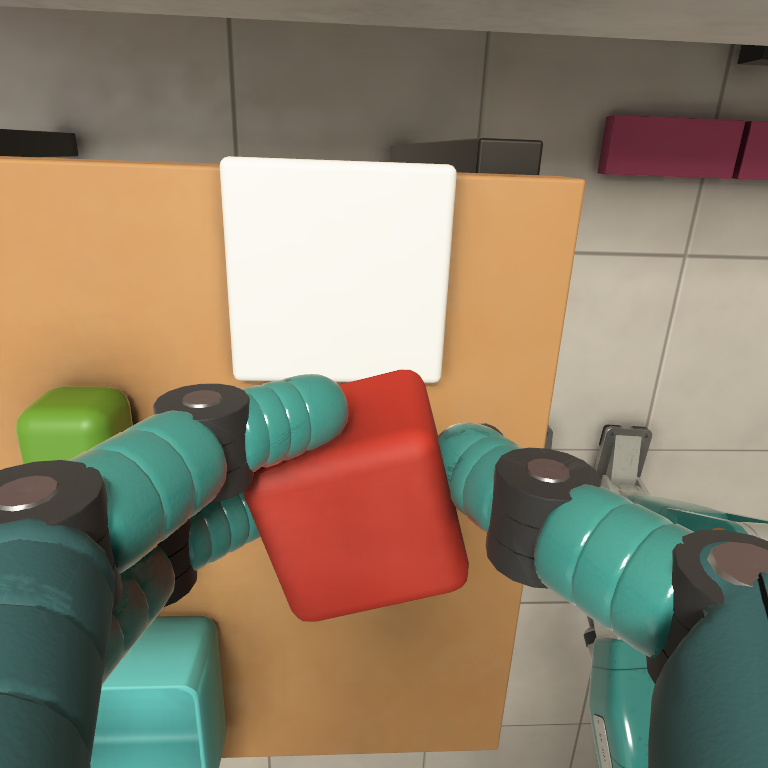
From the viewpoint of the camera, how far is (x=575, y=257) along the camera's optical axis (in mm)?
1057

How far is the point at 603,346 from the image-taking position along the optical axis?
1.124 m

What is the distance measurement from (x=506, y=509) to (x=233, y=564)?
11.55 inches

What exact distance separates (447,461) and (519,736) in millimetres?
1699

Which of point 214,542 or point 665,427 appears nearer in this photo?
point 214,542

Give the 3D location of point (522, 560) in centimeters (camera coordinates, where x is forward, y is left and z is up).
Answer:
(10.1, -2.4, -3.1)

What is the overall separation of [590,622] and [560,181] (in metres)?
0.770

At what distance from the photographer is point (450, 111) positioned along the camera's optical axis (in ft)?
3.134

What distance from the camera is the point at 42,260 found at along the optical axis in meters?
0.284

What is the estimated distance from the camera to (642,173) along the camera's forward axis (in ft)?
3.198

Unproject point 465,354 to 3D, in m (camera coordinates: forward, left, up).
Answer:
(0.314, -0.044, 0.016)

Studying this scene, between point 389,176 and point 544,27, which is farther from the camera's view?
point 544,27

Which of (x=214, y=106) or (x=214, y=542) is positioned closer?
(x=214, y=542)

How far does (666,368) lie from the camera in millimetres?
1149

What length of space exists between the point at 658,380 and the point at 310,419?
1.187m

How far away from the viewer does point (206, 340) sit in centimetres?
30.3

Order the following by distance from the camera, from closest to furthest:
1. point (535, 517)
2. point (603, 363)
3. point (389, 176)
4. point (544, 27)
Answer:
1. point (535, 517)
2. point (389, 176)
3. point (544, 27)
4. point (603, 363)

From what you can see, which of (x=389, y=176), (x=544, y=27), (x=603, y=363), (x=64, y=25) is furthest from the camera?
(x=603, y=363)

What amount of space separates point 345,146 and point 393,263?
761mm

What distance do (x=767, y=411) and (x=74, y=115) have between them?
1391 mm

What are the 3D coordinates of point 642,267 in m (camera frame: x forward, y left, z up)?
(1.071, -0.473, 0.213)

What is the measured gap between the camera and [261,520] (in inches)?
4.50

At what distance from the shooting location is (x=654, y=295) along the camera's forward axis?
1092 mm
